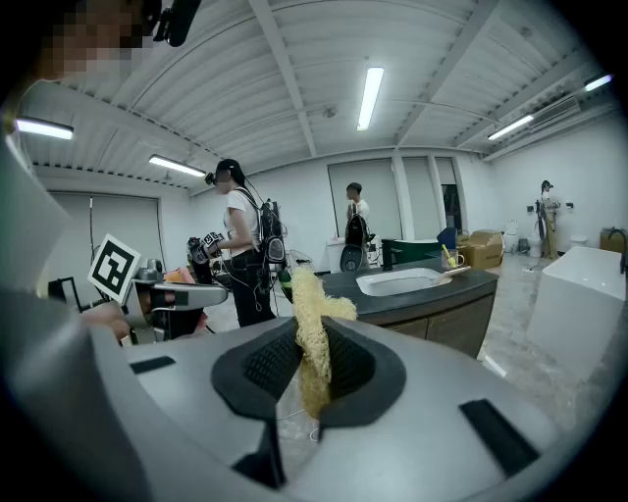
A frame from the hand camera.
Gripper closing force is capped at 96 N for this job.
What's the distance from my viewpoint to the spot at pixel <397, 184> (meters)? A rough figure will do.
3.2 m
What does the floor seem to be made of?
Polished stone or tile
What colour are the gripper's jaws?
Black
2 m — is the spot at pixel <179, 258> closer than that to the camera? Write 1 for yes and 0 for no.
0
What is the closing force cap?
96 N
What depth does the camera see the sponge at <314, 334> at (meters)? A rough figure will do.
0.1 m
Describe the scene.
A gripper holds a rough, yellowish, spongy-looking object in a white room with a ribbed ceiling and strip lights. Ahead is a dark counter with a white basin, and a white tub-like fixture stands to the right. Several people are around the room, some wearing equipment on their heads or backs.
